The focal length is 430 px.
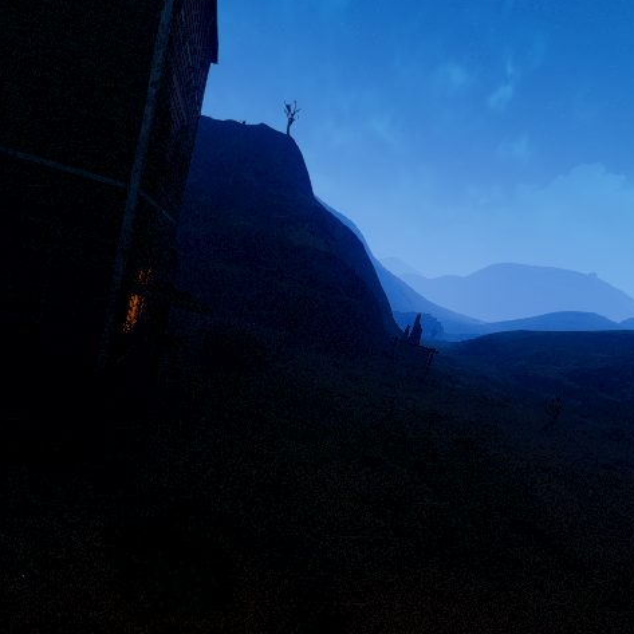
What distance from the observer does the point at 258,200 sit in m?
41.4

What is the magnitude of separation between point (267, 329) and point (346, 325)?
7512 mm

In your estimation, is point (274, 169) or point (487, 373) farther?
point (274, 169)

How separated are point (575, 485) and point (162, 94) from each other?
15955 mm

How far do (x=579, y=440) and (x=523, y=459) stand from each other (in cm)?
850

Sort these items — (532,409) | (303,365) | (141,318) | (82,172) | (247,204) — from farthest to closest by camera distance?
(247,204) → (532,409) → (303,365) → (141,318) → (82,172)

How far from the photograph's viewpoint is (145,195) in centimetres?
1003

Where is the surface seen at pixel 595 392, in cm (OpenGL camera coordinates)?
(2157, -585, -3278)

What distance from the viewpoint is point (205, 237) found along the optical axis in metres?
32.5

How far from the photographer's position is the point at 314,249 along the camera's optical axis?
34394 millimetres

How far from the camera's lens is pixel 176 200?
15.2 metres

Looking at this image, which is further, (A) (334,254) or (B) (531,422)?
(A) (334,254)

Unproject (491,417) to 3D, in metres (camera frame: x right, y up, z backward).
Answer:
(8.71, -5.06, -21.10)

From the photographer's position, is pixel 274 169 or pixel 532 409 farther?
pixel 274 169

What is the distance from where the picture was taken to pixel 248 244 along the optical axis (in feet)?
109

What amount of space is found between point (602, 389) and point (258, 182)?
124 ft

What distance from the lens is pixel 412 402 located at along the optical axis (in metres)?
19.7

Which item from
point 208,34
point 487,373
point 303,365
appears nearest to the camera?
point 208,34

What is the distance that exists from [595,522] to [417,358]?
1661 cm

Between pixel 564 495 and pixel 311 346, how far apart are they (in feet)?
55.5

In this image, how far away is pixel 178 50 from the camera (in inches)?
413

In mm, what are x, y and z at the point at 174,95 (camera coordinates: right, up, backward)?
(-3536, 5445, -11192)

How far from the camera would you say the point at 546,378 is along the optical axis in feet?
124
